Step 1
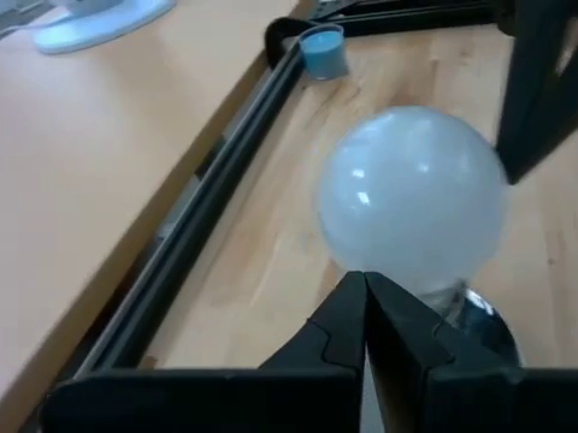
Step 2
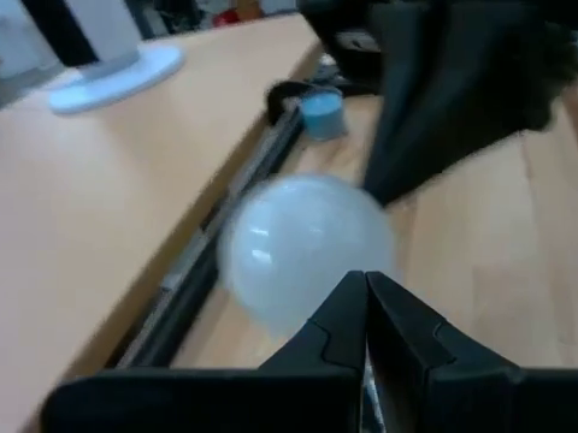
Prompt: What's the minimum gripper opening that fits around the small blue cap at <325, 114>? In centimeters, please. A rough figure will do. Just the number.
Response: 5

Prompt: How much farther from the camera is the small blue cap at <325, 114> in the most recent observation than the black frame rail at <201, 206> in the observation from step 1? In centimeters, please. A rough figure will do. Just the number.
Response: 12

